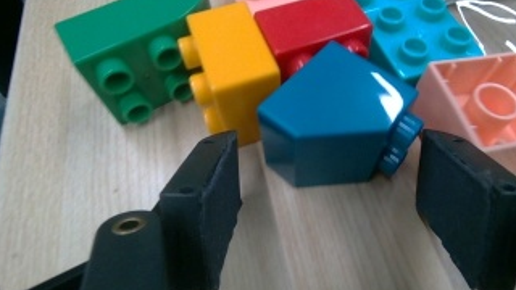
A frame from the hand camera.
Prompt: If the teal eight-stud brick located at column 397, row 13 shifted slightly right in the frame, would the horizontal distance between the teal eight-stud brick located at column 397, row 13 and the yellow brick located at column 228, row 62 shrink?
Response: No.

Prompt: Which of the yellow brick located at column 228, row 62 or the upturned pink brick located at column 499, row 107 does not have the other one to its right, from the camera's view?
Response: The upturned pink brick.

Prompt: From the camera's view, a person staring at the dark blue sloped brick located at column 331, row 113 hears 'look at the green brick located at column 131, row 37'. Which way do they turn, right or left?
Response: Left.

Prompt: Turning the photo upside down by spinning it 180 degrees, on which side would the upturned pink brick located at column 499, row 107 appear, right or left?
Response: Left.

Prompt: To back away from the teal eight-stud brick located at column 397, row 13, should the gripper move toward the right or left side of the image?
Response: Left.

